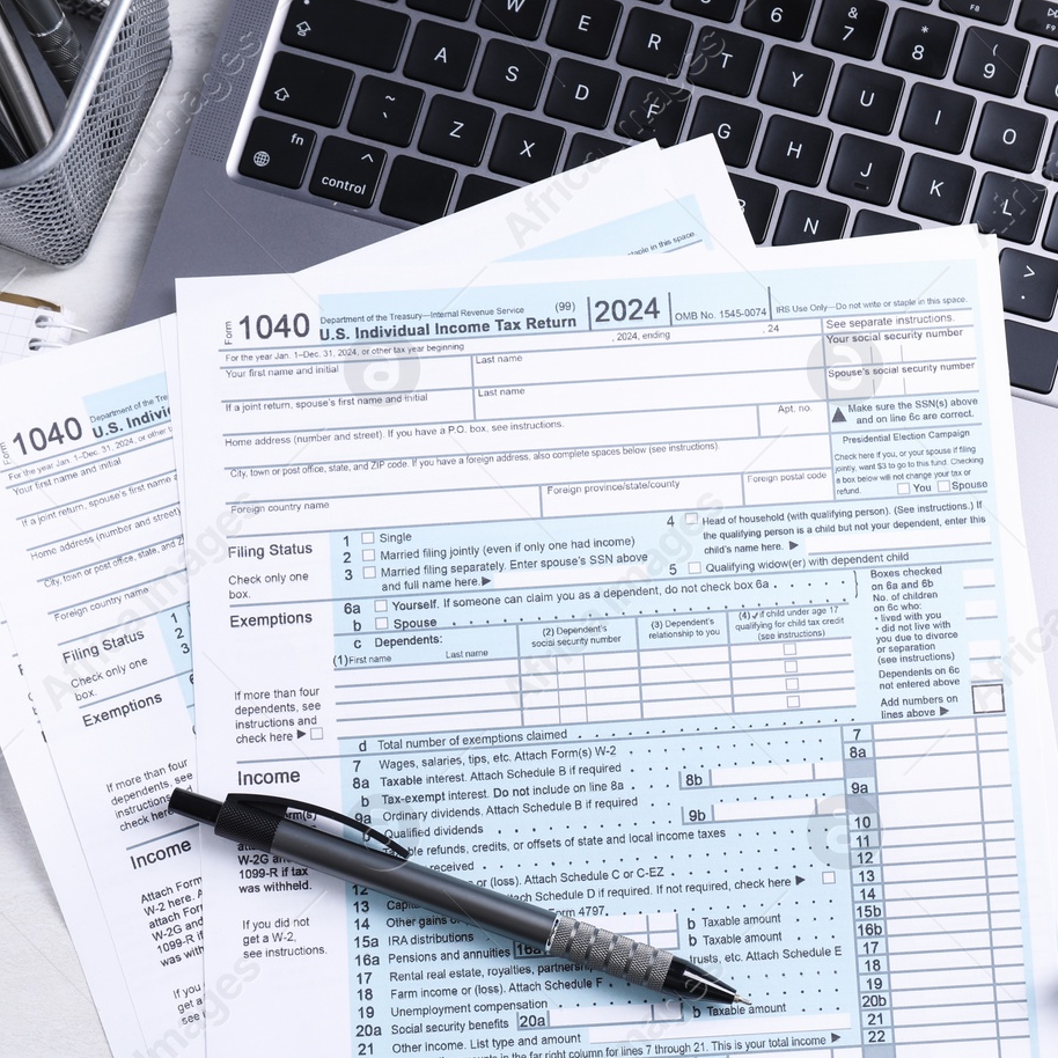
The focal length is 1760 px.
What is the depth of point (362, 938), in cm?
44.9
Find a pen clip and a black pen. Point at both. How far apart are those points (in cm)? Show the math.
Pen clip: pixel (315, 810), depth ≈ 44.5 cm
Black pen: pixel (448, 890), depth ≈ 44.2 cm
Offset across the image ≈ 3.9 cm
Depth offset = 44.5 - 44.2 = 0.3 cm
Straight-line distance = √(offset across the image² + depth offset²) = √(3.9² + 0.3²) = 3.9 cm
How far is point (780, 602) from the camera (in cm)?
45.5
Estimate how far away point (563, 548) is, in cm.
45.8
